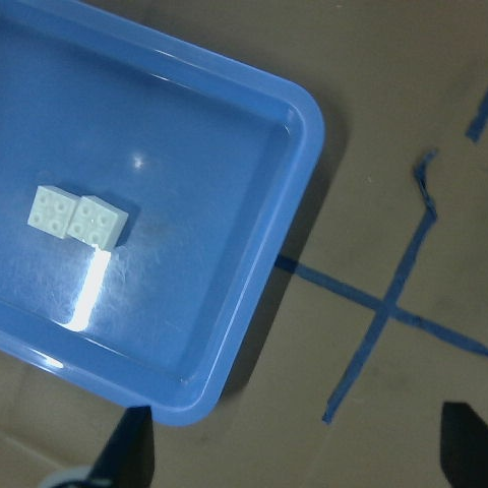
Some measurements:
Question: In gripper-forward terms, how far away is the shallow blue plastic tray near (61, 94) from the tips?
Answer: 223 mm

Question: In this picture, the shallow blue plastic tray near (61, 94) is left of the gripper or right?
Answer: left

